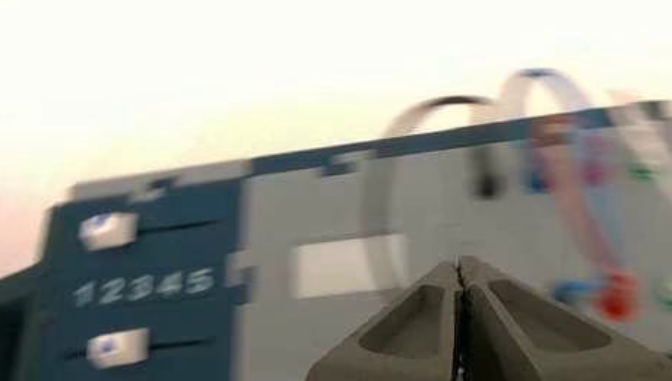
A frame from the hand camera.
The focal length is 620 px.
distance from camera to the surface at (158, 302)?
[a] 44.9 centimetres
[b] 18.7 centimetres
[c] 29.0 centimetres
c
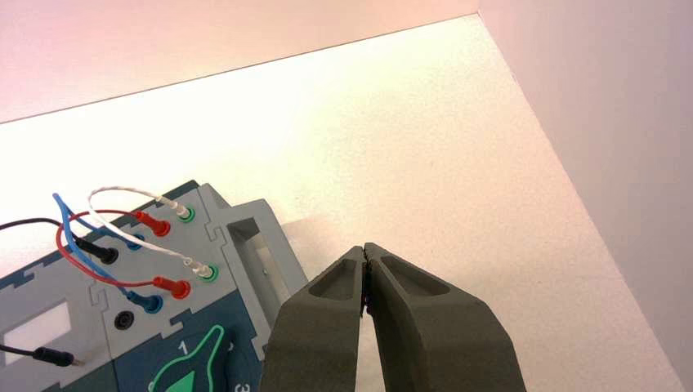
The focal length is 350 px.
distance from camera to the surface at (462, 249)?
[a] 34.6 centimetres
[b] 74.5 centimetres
a
